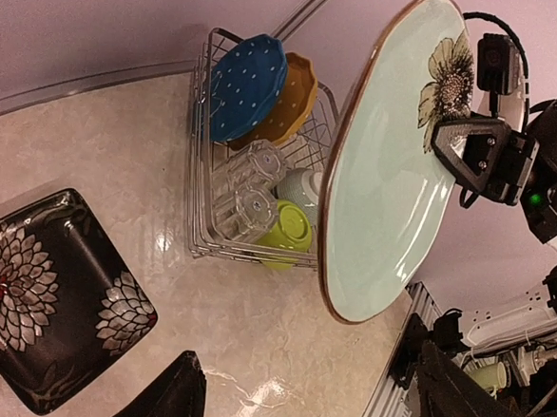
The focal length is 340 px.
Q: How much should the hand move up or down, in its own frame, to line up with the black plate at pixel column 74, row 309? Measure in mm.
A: Shift 146 millimeters down.
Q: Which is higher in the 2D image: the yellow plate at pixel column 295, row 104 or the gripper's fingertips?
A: The yellow plate at pixel column 295, row 104 is higher in the 2D image.
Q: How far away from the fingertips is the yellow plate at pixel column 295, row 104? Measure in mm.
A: That's about 439 millimeters.
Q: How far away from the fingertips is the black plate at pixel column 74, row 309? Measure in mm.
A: That's about 325 millimeters.
